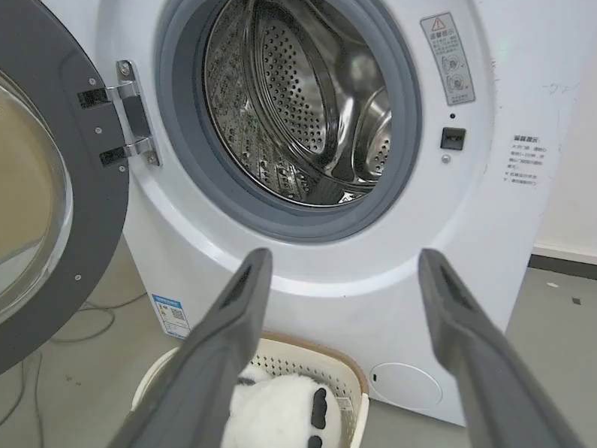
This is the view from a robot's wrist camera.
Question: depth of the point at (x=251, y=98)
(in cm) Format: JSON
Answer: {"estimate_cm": 83.2}

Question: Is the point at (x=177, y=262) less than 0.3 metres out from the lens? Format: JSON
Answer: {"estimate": false}

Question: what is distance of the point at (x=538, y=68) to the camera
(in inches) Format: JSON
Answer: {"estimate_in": 11.2}

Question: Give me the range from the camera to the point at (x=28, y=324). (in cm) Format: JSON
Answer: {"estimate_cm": 46.2}

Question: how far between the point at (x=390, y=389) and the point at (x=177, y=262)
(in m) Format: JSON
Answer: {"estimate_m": 0.404}

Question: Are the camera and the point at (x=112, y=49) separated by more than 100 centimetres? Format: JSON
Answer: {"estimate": false}

